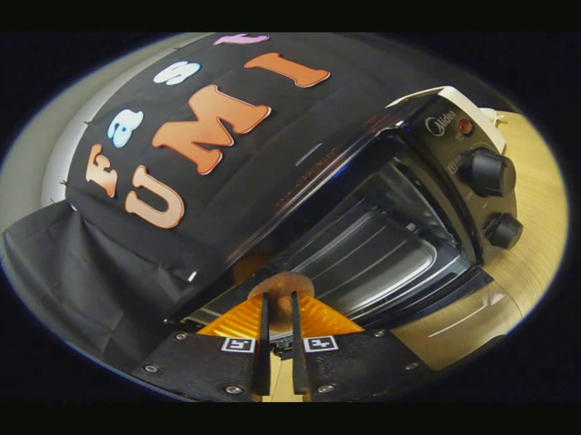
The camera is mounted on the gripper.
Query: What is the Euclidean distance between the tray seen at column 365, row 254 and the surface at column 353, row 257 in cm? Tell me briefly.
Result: Approximately 2.0 centimetres.
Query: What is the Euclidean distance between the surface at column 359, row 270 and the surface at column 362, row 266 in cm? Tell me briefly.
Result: Approximately 0.5 centimetres.
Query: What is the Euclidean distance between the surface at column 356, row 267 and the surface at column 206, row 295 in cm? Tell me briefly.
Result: Approximately 16.3 centimetres.
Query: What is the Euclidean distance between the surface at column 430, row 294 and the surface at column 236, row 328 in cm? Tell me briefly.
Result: Approximately 17.3 centimetres.
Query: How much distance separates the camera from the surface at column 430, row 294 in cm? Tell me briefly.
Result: Approximately 14.0 centimetres.
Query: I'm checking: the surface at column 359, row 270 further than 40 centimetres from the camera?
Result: nope
